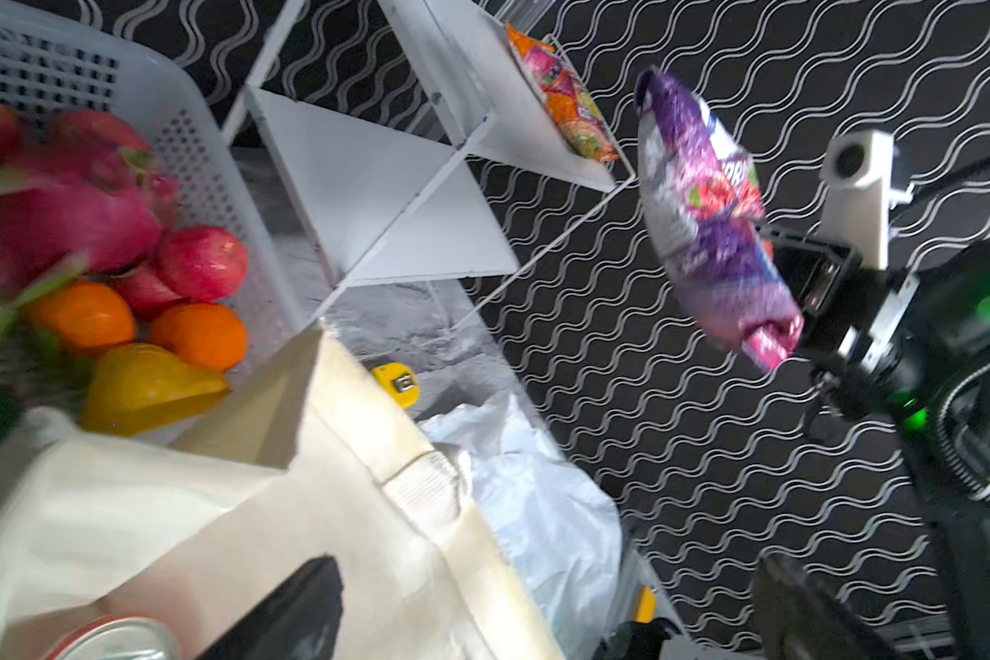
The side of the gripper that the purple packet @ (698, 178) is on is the right.
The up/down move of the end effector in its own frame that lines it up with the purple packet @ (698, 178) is 5.4 centimetres up.
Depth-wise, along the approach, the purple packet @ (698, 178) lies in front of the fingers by 14.0 centimetres.
